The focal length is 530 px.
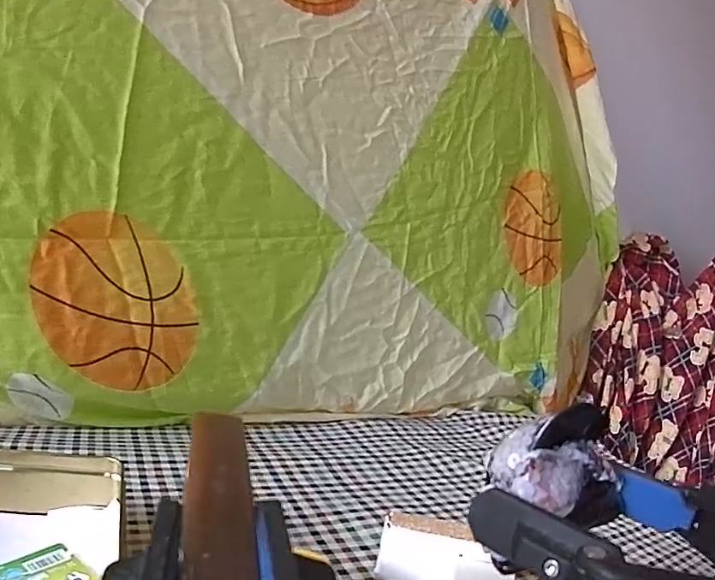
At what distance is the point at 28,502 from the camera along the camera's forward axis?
0.846ft

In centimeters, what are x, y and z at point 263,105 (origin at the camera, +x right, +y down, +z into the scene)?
(-8.0, -17.8, 47.4)

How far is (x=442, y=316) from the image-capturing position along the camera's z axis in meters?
0.623

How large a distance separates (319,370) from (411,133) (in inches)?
11.20

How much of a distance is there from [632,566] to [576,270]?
77.2 centimetres

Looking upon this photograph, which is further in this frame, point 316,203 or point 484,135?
point 484,135

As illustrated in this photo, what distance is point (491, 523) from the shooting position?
0.481 feet

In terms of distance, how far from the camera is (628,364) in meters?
0.807

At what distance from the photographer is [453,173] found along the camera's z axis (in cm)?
61.6

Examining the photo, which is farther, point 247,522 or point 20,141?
point 20,141

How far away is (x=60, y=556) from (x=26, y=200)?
294 millimetres

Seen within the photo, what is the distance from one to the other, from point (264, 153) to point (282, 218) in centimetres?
6.5

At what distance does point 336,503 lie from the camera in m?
0.379

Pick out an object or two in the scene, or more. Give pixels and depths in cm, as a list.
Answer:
- long brown wooden comb (218, 468): 11.7 cm

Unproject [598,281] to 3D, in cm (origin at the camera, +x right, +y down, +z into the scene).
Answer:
(43.0, -3.1, 86.2)

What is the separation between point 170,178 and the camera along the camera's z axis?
0.429 meters

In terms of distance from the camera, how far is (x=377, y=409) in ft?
1.928

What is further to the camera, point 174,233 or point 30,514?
point 174,233
